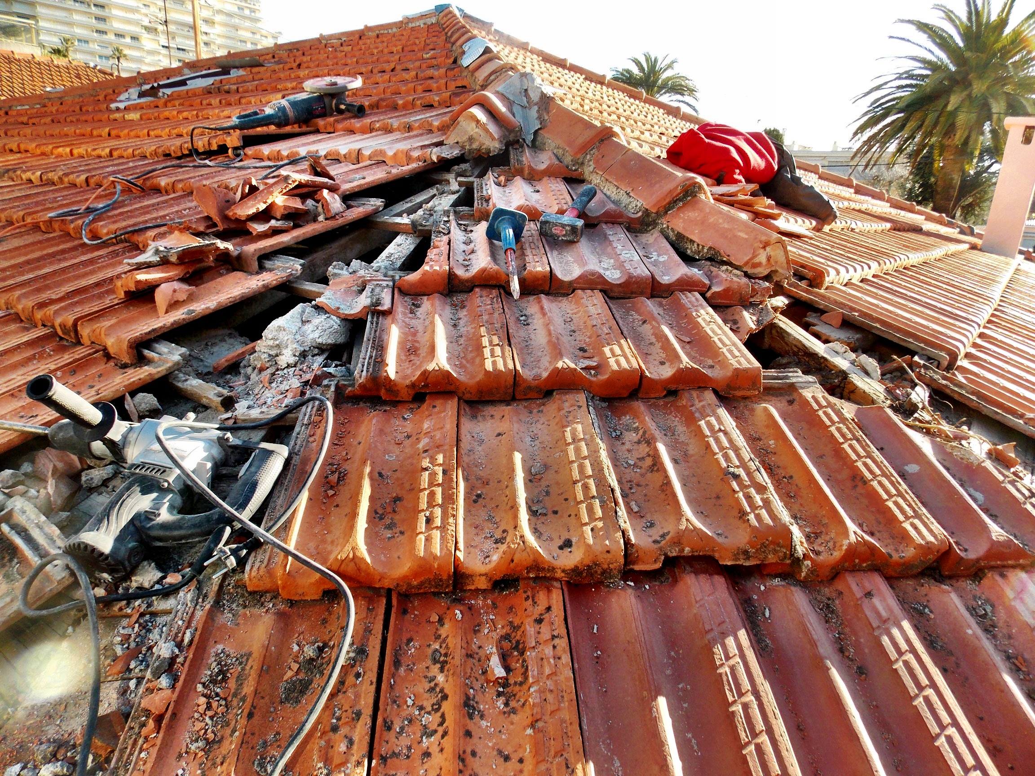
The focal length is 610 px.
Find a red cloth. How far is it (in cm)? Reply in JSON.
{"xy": [724, 154], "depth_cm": 237.6}
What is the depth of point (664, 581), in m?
0.941
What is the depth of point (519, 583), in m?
0.935
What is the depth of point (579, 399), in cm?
114.8
